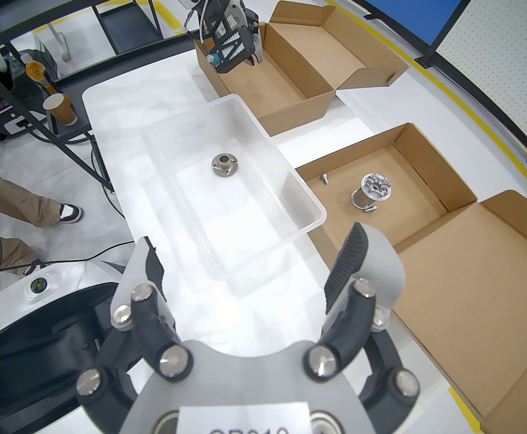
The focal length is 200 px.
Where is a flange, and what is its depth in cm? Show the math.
Location: (225, 163)
Edge pixels: (211, 165), (237, 165)
Size in the image = 237 - 211 = 26 px
True size ~ 5.4 cm
Depth = focal length * true size / size in the image = 200 * 5.4 / 26 = 41.5 cm
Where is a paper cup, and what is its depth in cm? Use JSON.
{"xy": [61, 109], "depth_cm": 62.0}
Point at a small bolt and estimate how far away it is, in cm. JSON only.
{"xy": [325, 178], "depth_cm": 42.0}
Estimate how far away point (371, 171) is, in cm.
43.5
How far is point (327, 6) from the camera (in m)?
0.525
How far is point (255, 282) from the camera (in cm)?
34.7
